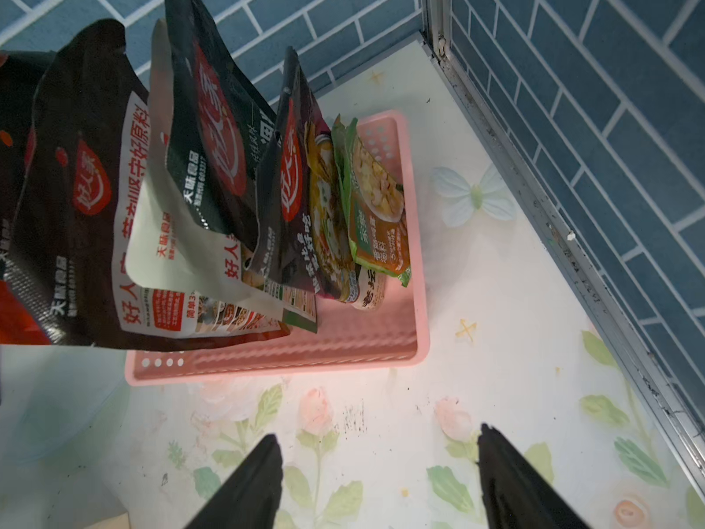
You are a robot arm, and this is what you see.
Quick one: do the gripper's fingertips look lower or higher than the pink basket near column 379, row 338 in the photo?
lower
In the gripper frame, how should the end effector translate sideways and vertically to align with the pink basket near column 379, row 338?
right by 0.005 meters and down by 0.138 meters
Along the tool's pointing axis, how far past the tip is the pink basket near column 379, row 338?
0.227 meters
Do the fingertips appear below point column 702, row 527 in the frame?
no
